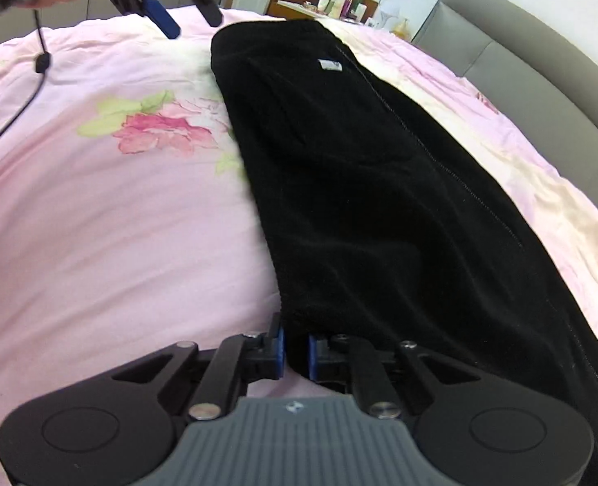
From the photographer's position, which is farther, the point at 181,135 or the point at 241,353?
the point at 181,135

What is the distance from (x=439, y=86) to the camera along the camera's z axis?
0.667 m

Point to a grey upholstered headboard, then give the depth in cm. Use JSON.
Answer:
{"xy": [524, 69], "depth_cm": 77.7}

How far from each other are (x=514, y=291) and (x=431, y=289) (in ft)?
0.420

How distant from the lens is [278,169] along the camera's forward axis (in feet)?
0.652

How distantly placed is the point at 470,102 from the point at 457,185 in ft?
1.871

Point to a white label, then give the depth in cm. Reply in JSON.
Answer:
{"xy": [330, 65], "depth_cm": 31.3}

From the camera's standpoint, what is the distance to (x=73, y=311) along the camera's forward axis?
124mm

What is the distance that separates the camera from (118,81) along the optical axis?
0.254m

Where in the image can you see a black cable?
(43, 63)

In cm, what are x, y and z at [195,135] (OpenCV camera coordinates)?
(-8.6, -9.1, 23.4)

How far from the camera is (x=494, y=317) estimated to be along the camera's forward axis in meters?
0.163

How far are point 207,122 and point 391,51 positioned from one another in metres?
0.709

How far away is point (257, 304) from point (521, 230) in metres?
0.305

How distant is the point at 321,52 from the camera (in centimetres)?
32.2

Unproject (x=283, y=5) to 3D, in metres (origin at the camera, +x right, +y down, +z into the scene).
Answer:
(-0.074, -1.227, 1.221)

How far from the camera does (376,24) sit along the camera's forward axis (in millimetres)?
1236

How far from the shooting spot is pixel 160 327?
137mm

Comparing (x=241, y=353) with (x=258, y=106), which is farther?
(x=258, y=106)

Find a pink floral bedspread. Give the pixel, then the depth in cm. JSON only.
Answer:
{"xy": [115, 229], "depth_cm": 16.4}

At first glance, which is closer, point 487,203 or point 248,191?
point 248,191
